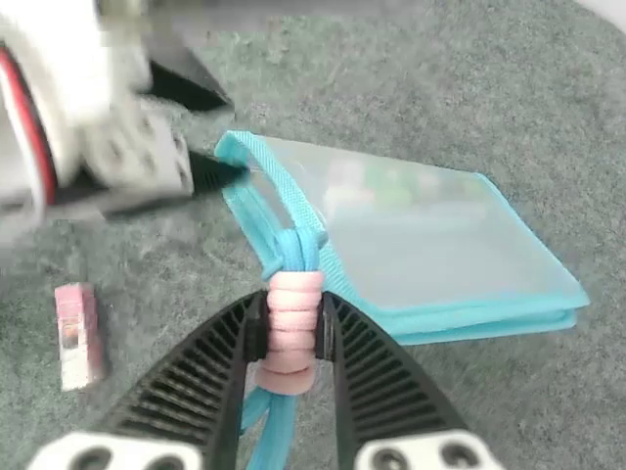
Tell me how far into the scene the point at (495, 118) sits, measured from the camera. (in inches) Tell me briefly. -> Somewhere near 14.4 inches.
checking depth order, the point at (174, 279) or the point at (211, 438) nearer the camera? Answer in a sentence. -> It's the point at (211, 438).
Give me the depth of the point at (315, 335). (in inches) Tell me briefly. -> Close to 5.2 inches.
How far away from the viewer does the point at (183, 350) sit in inches? Answer in a sentence. -> The depth is 4.0 inches.
